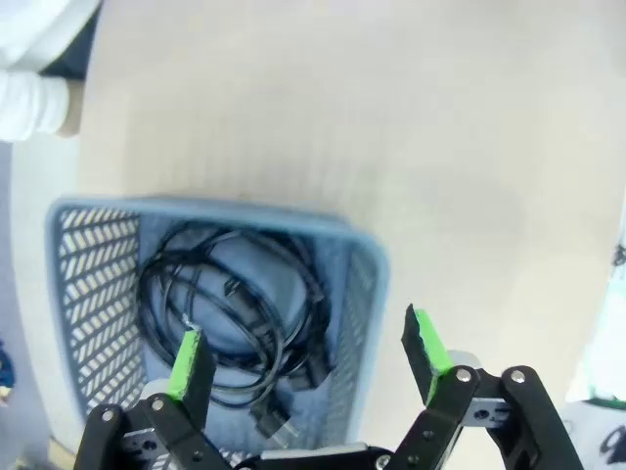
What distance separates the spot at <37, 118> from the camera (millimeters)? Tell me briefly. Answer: About 304 mm.
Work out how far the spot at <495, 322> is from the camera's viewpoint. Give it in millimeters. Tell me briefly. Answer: Around 323 mm.
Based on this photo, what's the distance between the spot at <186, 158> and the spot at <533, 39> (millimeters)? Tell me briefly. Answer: Estimated: 355 mm.
